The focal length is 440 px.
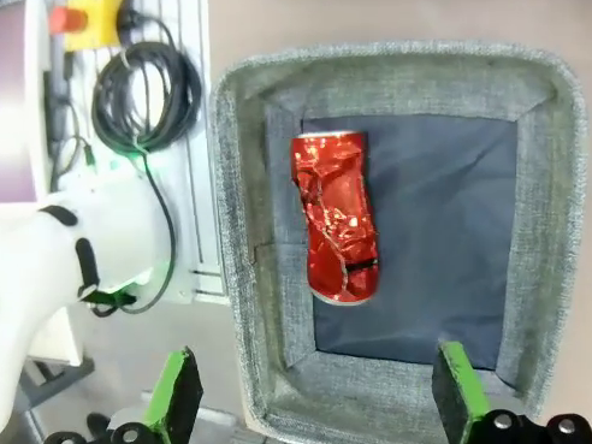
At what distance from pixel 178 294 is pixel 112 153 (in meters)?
0.22

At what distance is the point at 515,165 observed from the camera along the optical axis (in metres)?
0.28

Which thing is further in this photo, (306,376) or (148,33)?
(148,33)

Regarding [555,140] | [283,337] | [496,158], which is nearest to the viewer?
[555,140]

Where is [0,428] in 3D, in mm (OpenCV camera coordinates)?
(-297, 202, 331)

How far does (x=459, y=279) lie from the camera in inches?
12.65

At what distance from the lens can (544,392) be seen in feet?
0.78

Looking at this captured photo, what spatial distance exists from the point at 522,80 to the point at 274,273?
0.25 metres

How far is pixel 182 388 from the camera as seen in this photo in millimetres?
120

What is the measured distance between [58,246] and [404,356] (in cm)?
36.0

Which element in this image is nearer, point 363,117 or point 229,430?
point 363,117

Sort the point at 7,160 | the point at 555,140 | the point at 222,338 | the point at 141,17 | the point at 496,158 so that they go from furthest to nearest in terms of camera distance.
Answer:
the point at 222,338, the point at 7,160, the point at 141,17, the point at 496,158, the point at 555,140

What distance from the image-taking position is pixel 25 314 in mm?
377

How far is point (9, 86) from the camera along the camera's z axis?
54.8cm

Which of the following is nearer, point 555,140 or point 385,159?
point 555,140

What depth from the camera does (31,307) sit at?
38.3 cm

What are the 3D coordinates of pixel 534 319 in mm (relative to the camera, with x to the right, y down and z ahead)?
(179, 71, 289)

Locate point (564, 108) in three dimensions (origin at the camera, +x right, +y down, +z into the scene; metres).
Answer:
(0.163, -0.071, 0.226)

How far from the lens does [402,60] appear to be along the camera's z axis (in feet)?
0.83

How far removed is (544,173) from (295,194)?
0.19m

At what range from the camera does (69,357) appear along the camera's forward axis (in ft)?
2.38

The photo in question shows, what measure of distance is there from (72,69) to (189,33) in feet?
0.70

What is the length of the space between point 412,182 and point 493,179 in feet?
0.20
